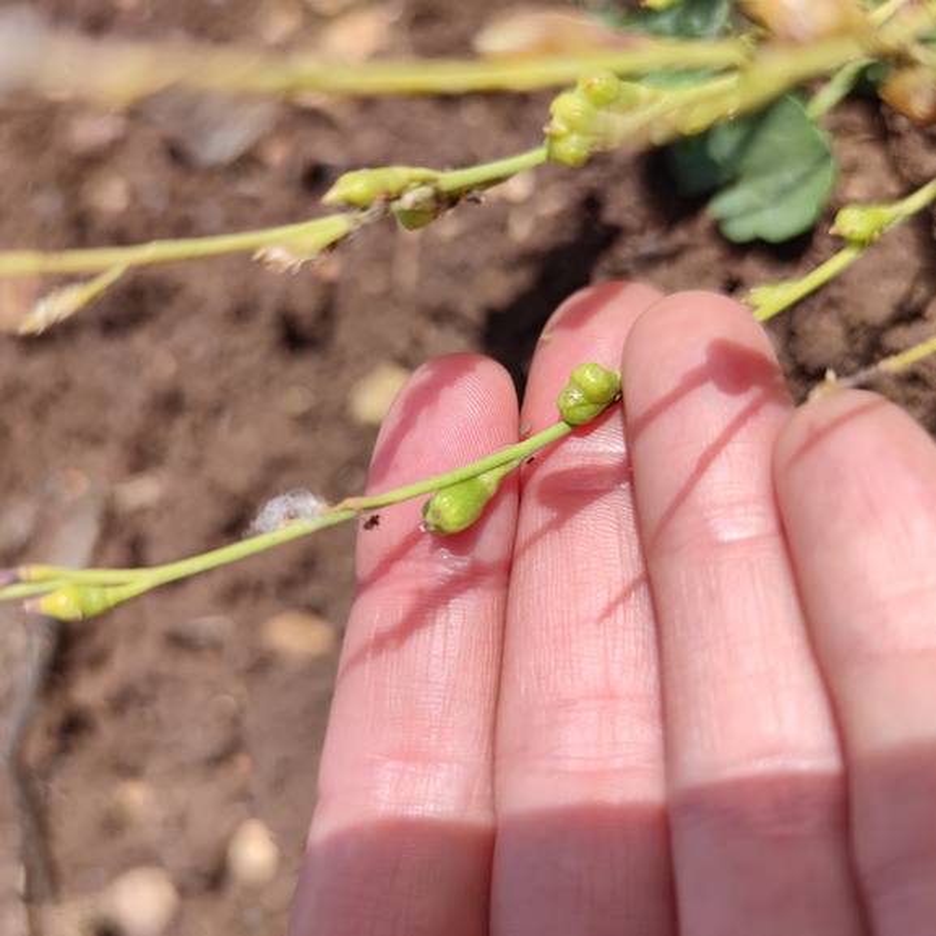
- Compare the small stone @ (299, 638) with the green leaf @ (759, 172): which one is closer to the camera?
A: the small stone B: the green leaf
- B
- Compare the seed pod pair @ (377, 185) with the spot at pixel (315, 125): which one is closer to the camera?
A: the seed pod pair @ (377, 185) B: the spot at pixel (315, 125)
- A
- Compare the spot at pixel (558, 352) with the spot at pixel (360, 151): which one is closer to the camera?
A: the spot at pixel (558, 352) B: the spot at pixel (360, 151)
- A
- Find the real distance, not the image one, between the seed pod pair @ (377, 185) and the small stone @ (299, 638).
A: 48.2 cm B: 10.9 cm C: 22.9 cm D: 5.2 cm
- B
- Work out how far the spot at pixel (858, 591) is from the camera's viewpoint.
A: 64.4 cm B: 13.6 cm C: 140.3 cm D: 29.6 cm
- B
- Let me check the distance from the spot at pixel (858, 591) to the green leaf @ (759, 172).
A: 12.9 cm B: 3.6 cm C: 6.8 cm D: 24.2 cm
- C
- Straight-line distance, the spot at pixel (360, 151) to the spot at pixel (315, 125)?
- 0.9 cm.
